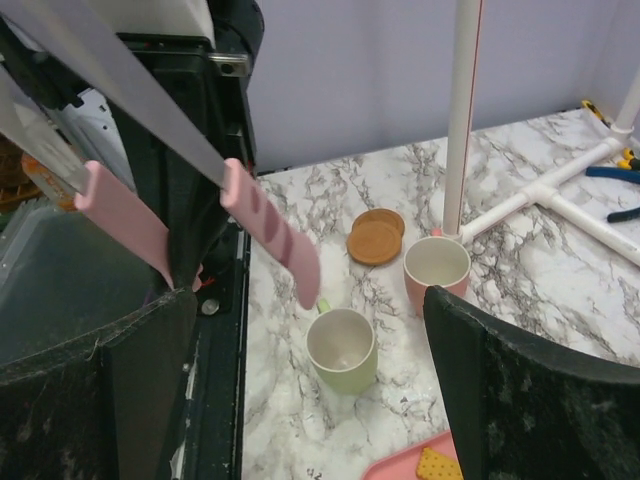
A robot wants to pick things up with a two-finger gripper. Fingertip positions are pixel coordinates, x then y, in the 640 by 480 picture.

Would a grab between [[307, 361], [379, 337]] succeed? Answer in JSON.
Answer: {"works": true}

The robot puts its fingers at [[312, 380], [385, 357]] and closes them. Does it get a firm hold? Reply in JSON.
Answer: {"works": true}

